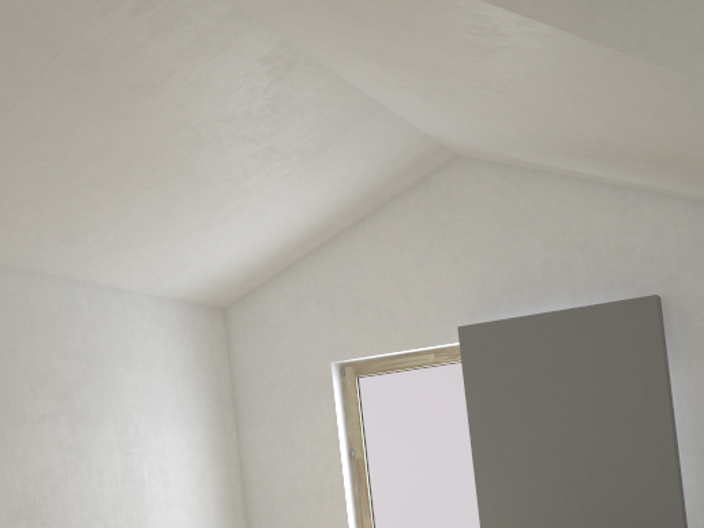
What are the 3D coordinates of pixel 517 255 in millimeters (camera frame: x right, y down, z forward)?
(1352, -64, 9939)

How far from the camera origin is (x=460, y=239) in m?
10.2

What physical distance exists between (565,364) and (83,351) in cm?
363

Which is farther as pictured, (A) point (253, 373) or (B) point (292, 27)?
(A) point (253, 373)

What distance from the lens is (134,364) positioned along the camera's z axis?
31.3 ft

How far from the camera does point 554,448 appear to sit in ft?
30.4

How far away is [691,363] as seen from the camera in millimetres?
9246

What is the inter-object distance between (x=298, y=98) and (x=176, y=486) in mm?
3414

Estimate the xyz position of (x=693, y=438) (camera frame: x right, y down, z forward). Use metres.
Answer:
(2.64, 1.33, 9.15)

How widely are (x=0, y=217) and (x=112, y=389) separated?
1.91 meters

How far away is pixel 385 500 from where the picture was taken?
10.3 m

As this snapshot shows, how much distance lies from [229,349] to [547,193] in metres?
3.15

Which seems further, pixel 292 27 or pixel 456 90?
pixel 456 90

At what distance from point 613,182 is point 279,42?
3.30m

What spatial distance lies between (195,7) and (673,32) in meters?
2.56

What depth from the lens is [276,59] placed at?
760 centimetres

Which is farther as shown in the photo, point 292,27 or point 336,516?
point 336,516

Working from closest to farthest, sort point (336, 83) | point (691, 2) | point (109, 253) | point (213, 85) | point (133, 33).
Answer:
point (691, 2), point (133, 33), point (213, 85), point (336, 83), point (109, 253)

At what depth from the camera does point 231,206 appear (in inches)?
360

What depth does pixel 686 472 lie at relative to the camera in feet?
30.0

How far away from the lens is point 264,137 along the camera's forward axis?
8.41 metres

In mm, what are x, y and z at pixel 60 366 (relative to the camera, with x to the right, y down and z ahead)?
(-2053, 731, 8692)

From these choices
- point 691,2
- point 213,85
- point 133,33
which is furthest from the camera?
point 213,85
